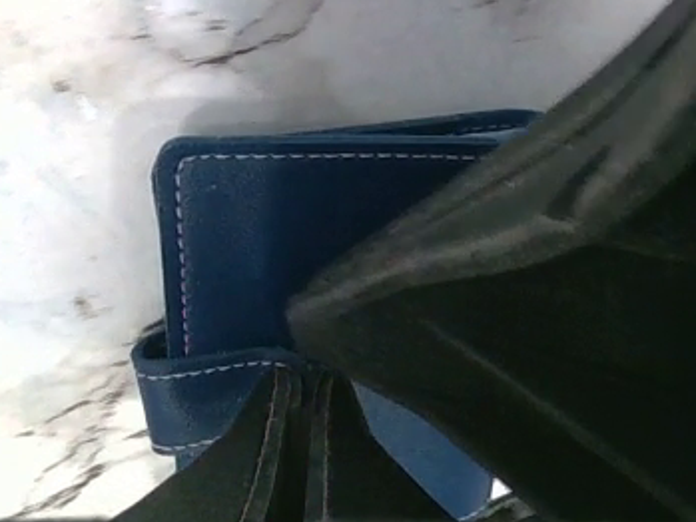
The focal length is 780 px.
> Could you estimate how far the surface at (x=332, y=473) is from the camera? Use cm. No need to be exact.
9 cm
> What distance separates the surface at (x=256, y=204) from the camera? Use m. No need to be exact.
0.14 m
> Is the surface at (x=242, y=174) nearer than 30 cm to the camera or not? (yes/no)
yes
